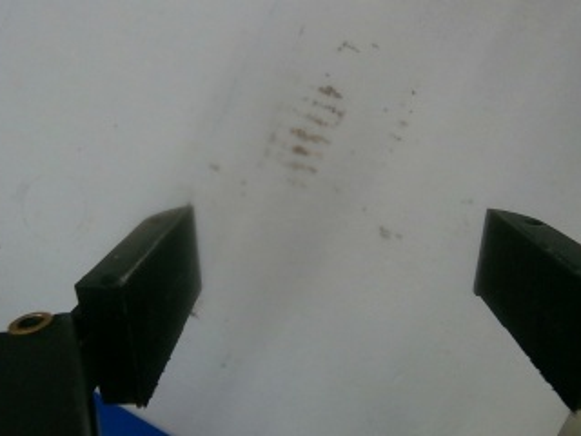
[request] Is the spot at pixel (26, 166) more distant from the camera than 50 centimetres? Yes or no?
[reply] No.
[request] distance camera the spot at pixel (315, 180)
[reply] Roughly 27.0 centimetres from the viewpoint.
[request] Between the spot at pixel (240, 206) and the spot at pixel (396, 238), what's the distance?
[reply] roughly 10.9 centimetres
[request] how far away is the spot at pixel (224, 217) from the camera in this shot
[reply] 27.6 centimetres.
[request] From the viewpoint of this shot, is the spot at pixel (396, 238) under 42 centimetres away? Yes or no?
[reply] Yes.
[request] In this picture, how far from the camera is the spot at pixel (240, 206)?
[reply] Maybe 27.5 centimetres.
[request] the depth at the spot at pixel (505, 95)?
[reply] Close to 25.9 centimetres.
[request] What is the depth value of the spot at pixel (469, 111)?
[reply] 26.1 centimetres, roughly.
